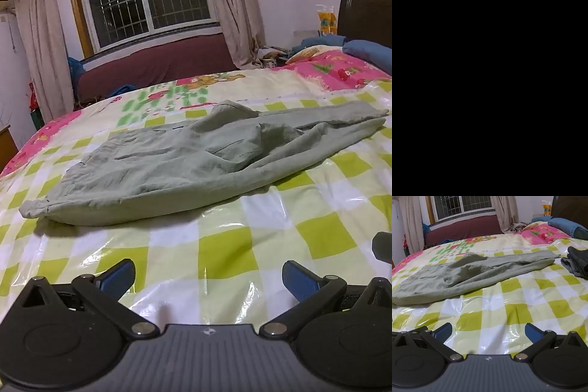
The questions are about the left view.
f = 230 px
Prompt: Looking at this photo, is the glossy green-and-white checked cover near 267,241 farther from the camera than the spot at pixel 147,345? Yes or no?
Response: Yes.

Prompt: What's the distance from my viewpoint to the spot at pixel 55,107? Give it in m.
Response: 1.862 m.

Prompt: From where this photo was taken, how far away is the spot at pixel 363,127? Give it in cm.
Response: 36.3 cm.

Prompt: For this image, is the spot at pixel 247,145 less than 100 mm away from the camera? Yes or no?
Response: No.

